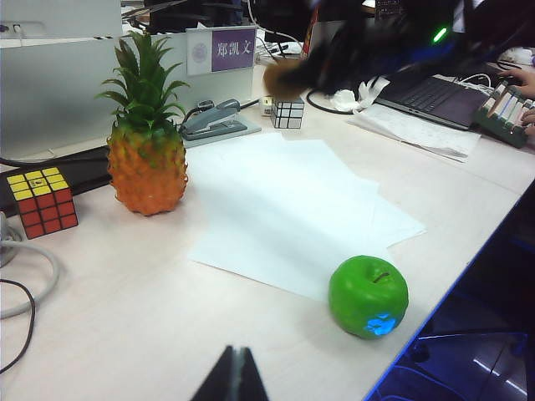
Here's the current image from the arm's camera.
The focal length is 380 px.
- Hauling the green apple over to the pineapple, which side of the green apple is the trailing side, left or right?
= right
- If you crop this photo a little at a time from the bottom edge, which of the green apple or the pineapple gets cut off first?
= the green apple
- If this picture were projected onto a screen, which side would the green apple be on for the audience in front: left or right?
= right
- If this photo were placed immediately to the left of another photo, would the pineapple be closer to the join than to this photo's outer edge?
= no
